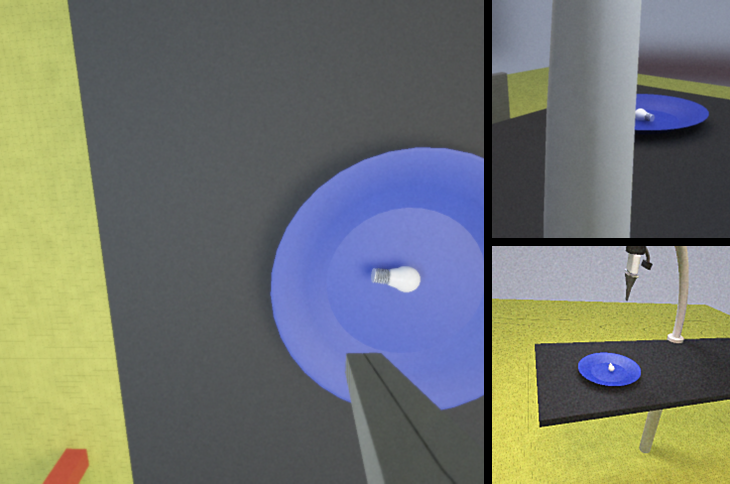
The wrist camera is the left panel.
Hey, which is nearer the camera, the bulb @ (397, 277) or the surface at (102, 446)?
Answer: The bulb @ (397, 277)
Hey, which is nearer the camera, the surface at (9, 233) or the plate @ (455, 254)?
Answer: The plate @ (455, 254)
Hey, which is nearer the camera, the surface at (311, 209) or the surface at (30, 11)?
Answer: The surface at (311, 209)
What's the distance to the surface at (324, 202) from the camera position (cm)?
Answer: About 35.4 centimetres
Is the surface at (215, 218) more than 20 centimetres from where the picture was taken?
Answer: Yes
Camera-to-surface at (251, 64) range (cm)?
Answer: About 35.0 centimetres
